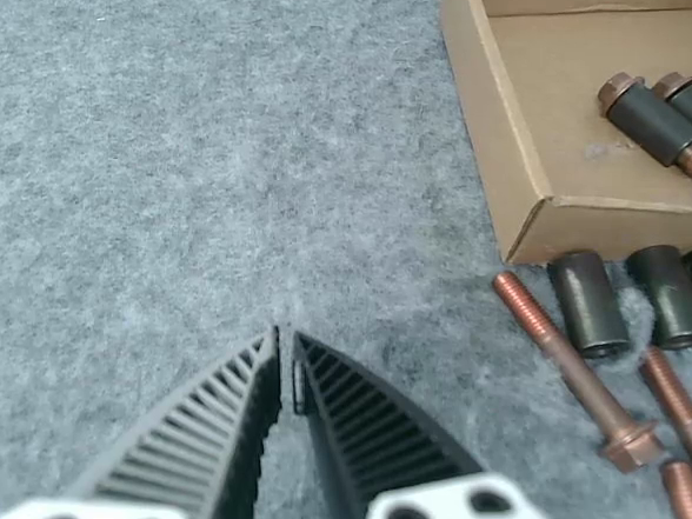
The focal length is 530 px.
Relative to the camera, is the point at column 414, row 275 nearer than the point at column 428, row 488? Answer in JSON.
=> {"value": false}
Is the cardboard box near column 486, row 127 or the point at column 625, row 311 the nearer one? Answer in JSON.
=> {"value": "point at column 625, row 311"}
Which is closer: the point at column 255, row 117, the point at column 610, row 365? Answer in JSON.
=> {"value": "point at column 610, row 365"}
